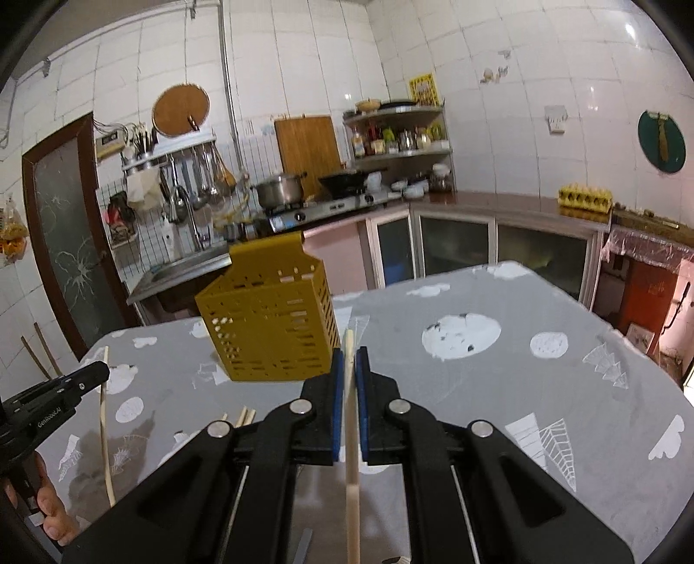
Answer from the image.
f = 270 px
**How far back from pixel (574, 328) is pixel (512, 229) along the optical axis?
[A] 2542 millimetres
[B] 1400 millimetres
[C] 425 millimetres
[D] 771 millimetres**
D

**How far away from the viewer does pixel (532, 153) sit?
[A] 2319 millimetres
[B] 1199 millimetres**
B

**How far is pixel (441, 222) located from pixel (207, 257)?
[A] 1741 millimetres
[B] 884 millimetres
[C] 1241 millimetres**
C

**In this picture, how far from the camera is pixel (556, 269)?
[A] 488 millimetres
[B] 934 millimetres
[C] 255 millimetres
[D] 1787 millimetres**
B

